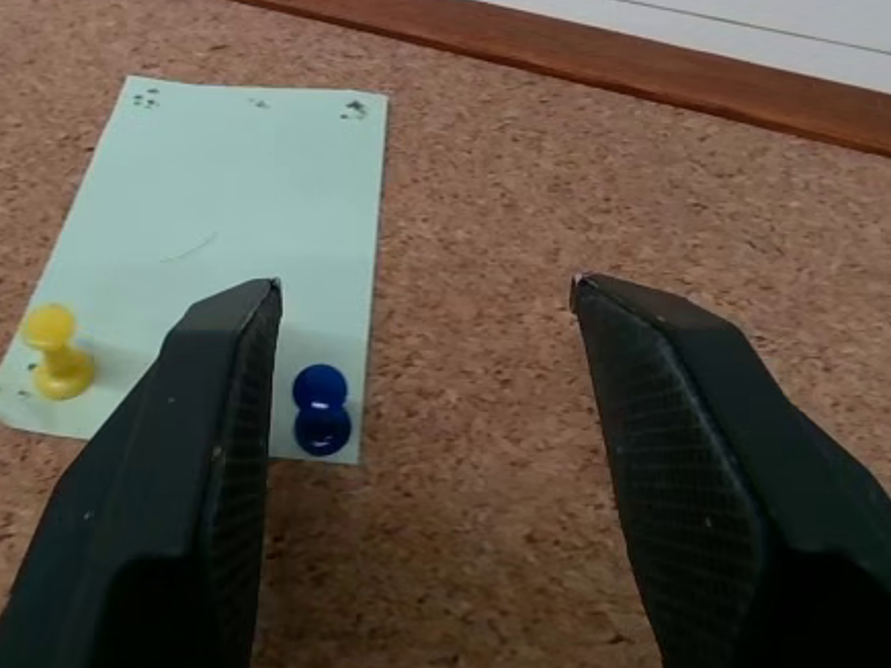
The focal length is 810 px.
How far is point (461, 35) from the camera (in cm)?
17.4
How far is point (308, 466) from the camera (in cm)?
10.6
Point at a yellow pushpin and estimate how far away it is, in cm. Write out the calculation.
Pixel: (62, 373)
Endpoints: (42, 308), (71, 396)
Size in pixels = sqrt((71 - 42)^2 + (396 - 308)^2) = 93 px
True size ≈ 1.3 cm
Depth = focal length * true size / size in pixels = 810 * 1.3 / 93 = 11.3 cm
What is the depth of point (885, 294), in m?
0.13
